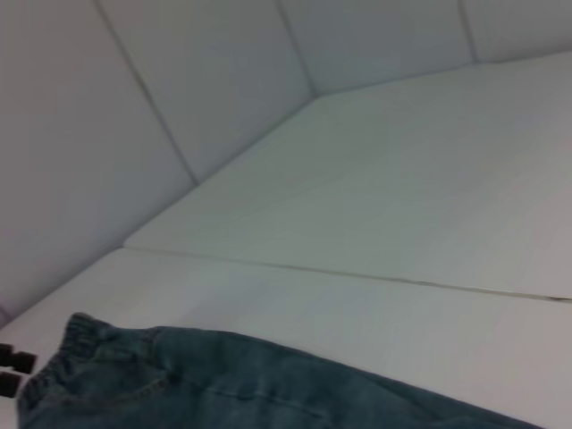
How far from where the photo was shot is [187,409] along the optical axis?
1.447ft

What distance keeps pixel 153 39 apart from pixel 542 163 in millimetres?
661

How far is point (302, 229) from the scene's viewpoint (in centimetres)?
67.9

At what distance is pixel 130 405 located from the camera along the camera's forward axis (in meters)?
0.473

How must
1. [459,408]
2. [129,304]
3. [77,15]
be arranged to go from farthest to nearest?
[77,15], [129,304], [459,408]

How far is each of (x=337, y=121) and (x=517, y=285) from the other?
656mm

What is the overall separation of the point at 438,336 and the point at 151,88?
711 millimetres

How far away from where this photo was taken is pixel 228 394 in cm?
43.8

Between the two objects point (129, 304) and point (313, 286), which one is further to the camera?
point (129, 304)

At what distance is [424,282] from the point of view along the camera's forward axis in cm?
47.6

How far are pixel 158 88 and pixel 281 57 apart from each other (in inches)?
11.58

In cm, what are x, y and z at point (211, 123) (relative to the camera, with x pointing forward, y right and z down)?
(103.8, -15.3, -17.7)

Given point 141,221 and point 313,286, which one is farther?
point 141,221

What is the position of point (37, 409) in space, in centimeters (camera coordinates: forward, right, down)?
(50.7, -23.5, 18.0)

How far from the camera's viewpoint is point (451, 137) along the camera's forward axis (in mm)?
737

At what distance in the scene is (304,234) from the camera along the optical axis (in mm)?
663

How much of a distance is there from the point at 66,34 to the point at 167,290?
44.4 centimetres

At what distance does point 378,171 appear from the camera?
29.10 inches

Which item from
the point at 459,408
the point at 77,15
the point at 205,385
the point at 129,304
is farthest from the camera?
the point at 77,15

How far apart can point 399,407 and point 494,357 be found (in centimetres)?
7.4

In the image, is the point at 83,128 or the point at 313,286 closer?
the point at 313,286

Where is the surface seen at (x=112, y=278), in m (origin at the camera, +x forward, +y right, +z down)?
(0.799, -0.263, 0.091)

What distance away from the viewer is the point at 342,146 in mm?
896
